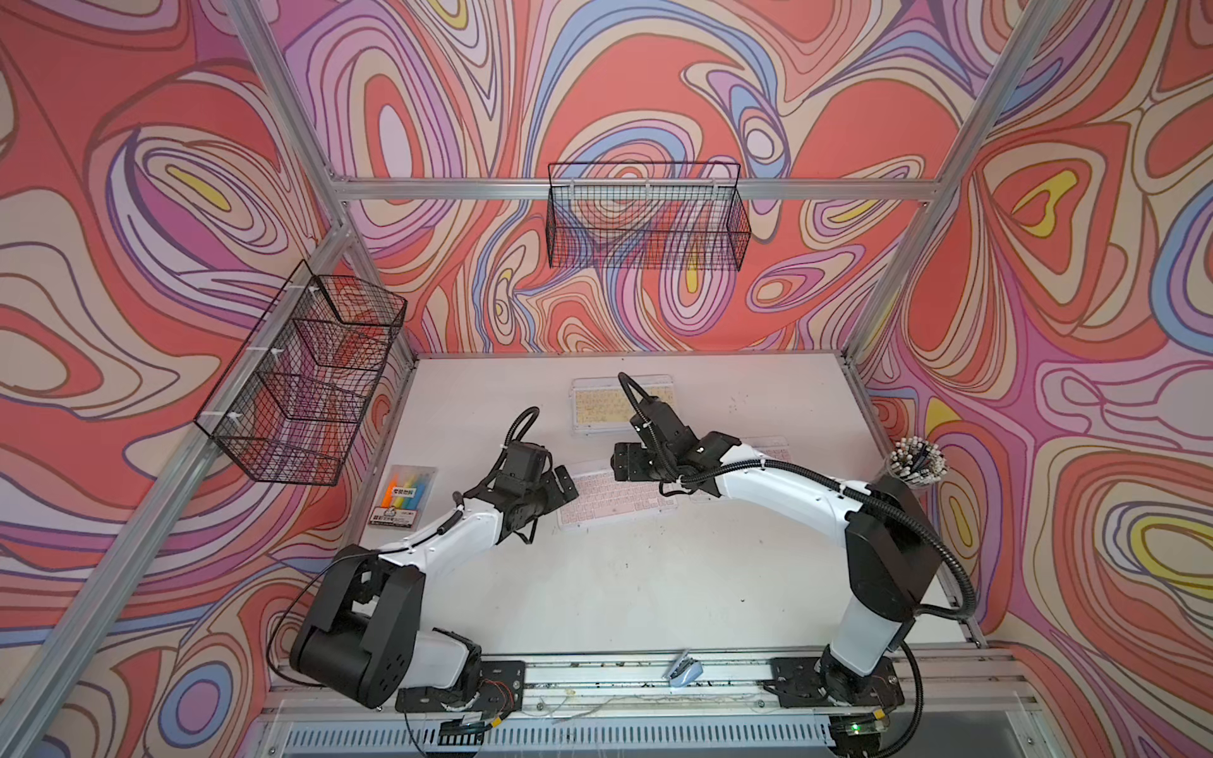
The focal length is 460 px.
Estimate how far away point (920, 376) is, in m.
0.989
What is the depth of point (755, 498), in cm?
57.8
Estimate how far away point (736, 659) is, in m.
0.787
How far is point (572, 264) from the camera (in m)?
1.073
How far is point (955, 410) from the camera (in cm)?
89.4
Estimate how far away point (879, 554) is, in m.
0.452
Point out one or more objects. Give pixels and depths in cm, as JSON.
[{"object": "metal cup with pencils", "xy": [920, 459], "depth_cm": 84.6}, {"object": "blue white binder clip", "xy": [686, 670], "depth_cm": 74.9}]
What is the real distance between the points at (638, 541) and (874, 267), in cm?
82.0
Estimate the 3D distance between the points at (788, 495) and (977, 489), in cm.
55.3
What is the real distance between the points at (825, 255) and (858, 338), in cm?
28.2
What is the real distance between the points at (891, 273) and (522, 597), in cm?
105.7
